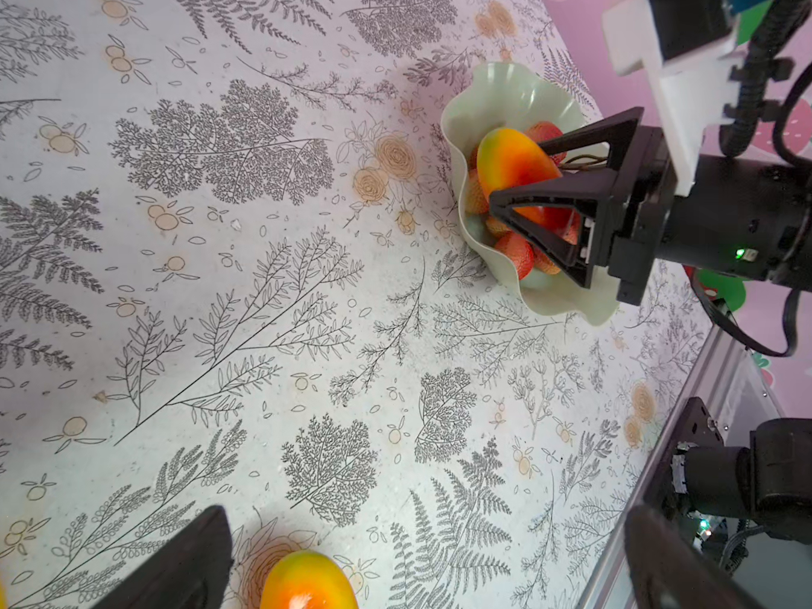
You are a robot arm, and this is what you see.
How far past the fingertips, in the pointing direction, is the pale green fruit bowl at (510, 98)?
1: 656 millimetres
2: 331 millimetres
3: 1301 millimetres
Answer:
2: 331 millimetres
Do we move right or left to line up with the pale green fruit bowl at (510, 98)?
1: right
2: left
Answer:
1: right
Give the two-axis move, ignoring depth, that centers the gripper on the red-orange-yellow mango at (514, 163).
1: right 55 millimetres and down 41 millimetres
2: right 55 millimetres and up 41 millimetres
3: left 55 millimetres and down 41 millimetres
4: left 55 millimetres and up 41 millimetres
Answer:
2: right 55 millimetres and up 41 millimetres
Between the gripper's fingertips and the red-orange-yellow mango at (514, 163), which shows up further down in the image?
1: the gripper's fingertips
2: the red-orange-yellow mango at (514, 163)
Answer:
1: the gripper's fingertips
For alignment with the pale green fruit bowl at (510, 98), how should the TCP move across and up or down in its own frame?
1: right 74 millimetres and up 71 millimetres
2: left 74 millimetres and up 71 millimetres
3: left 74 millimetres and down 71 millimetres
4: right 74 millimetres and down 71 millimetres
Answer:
1: right 74 millimetres and up 71 millimetres
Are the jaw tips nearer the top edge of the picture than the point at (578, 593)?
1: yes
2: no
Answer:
1: yes
